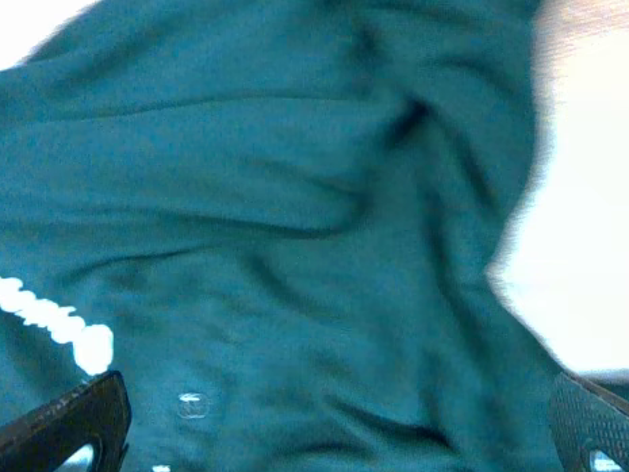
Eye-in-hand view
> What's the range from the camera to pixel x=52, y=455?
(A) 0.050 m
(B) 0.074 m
(B)
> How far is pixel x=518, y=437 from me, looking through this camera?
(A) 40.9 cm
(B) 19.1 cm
(B)
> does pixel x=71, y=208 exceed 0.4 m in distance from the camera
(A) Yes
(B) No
(B)
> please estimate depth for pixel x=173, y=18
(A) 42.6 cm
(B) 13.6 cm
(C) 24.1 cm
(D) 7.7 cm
(C)
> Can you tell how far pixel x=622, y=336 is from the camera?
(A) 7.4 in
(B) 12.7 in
(A)
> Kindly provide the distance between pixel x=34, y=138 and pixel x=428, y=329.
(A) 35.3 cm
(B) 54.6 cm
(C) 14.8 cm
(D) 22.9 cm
(D)
